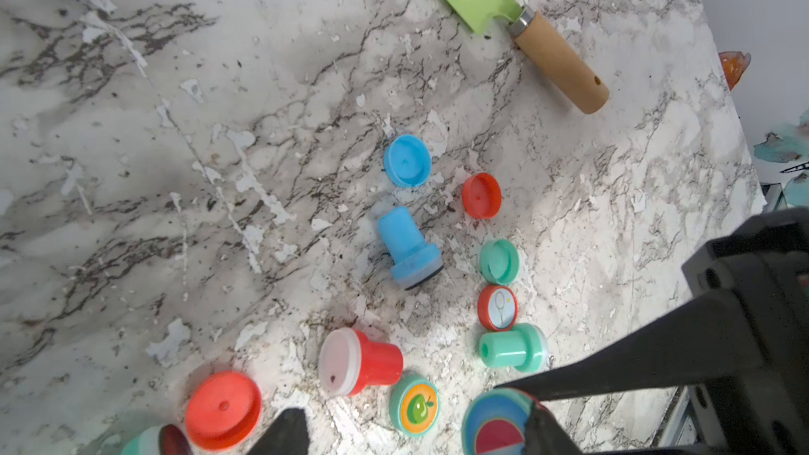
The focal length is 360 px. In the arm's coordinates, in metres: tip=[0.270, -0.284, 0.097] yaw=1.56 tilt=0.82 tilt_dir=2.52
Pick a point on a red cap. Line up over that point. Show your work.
Red cap: at (225, 407)
Where the gripper would land: (320, 368)
Gap right in the image ≈ -0.037 m
Gap up in the image ≈ -0.010 m
Image right, in the arm's axes = (cos(yaw), sin(yaw)) = (cos(1.56), sin(1.56)) = (0.011, 1.000)
Image up, in the arm's axes = (-sin(yaw), cos(yaw)) = (-1.000, 0.011)
Move = gap right · image right + gap up · image up = -0.037 · (0.011, 1.000) + (-0.010) · (-1.000, 0.011) = (0.010, -0.037) m
New position = tip + move = (0.270, -0.284) + (0.010, -0.037) = (0.280, -0.321) m
Distance to move = √(0.010² + (-0.037)²) = 0.038 m
Lined up already (within 0.02 m)? 0.038 ≥ 0.02, so no
